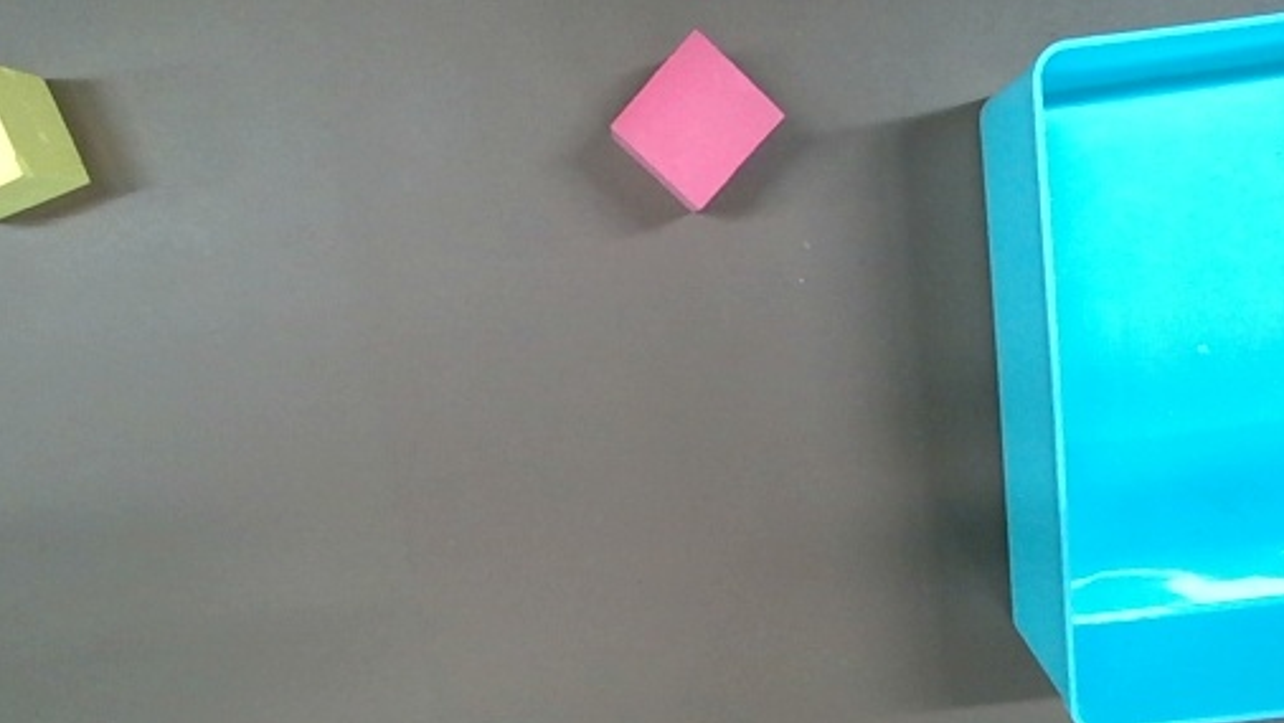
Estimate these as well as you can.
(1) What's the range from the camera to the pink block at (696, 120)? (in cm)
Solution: 46.9
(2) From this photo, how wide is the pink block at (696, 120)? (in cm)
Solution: 5.8
